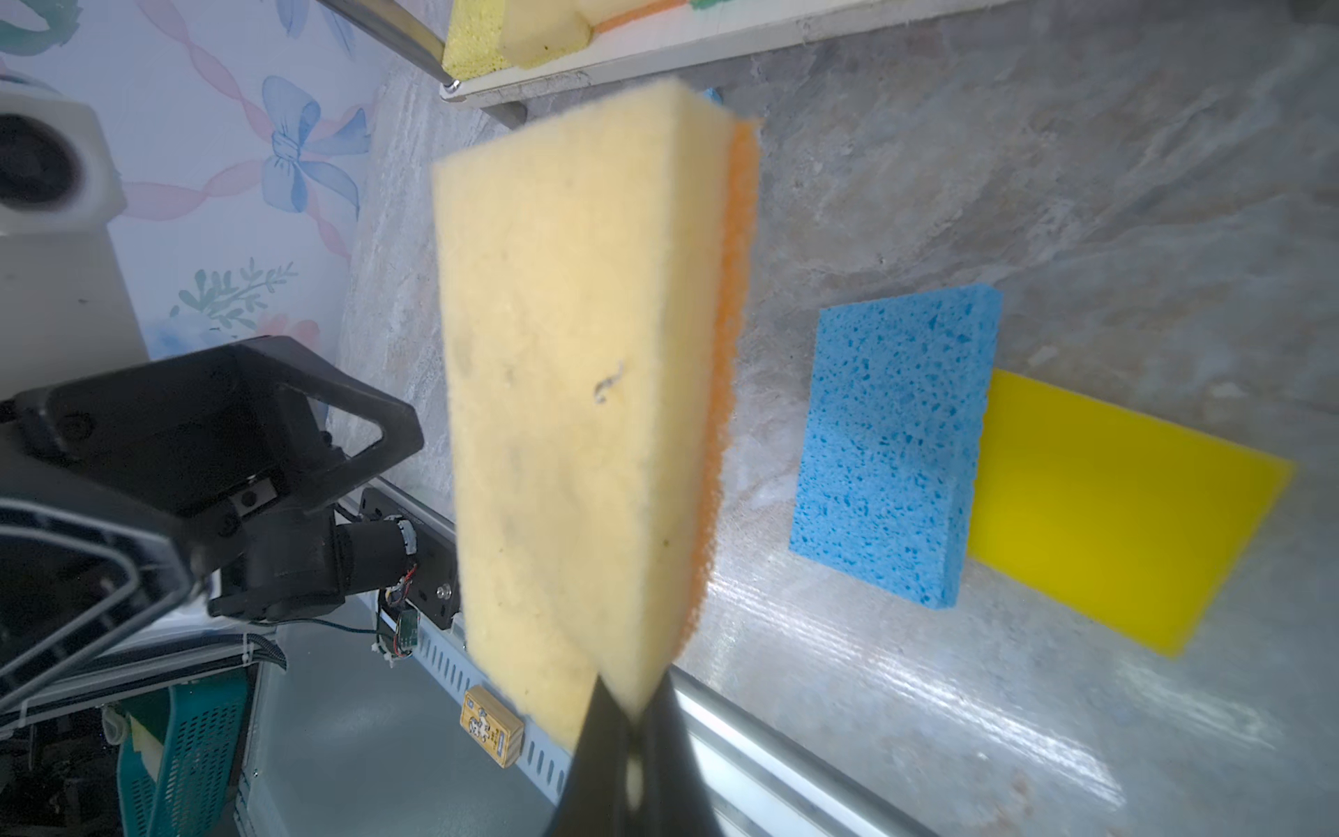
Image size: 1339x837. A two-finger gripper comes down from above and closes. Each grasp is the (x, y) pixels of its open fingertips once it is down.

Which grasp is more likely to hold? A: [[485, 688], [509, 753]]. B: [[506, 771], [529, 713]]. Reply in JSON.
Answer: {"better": "B", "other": "too_narrow"}

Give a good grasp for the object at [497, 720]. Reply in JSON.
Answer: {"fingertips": [[489, 664], [490, 762]]}

